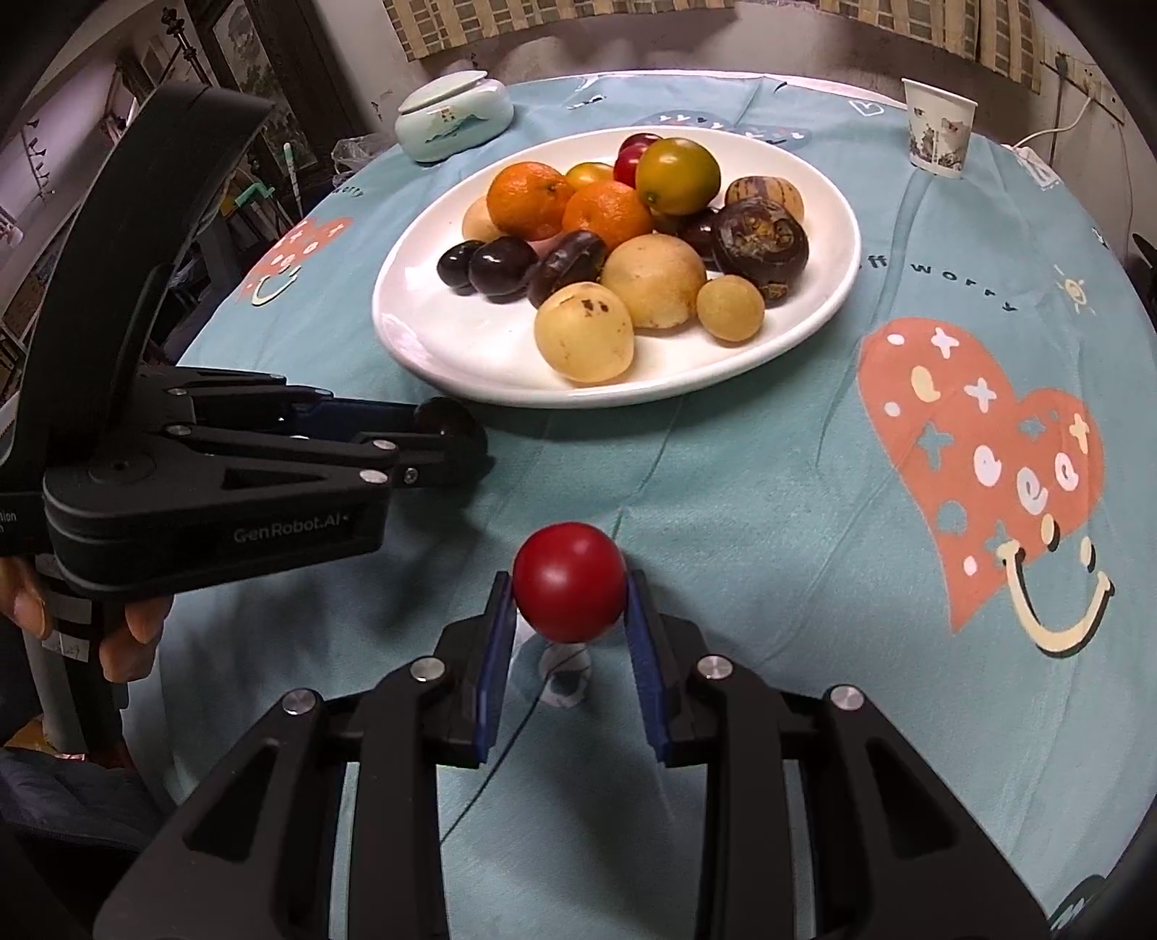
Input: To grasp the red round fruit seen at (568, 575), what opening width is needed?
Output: Something like 3.0 cm.
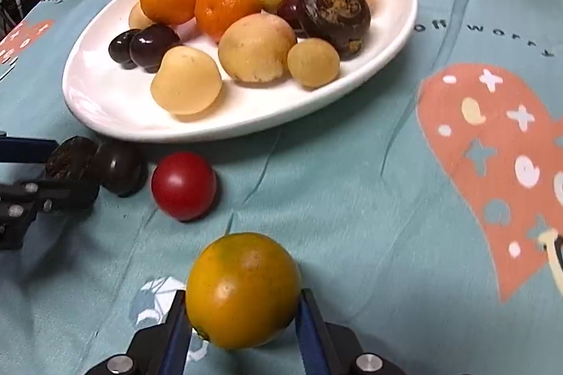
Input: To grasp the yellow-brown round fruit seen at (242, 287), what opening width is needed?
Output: Something like 3.6 cm.
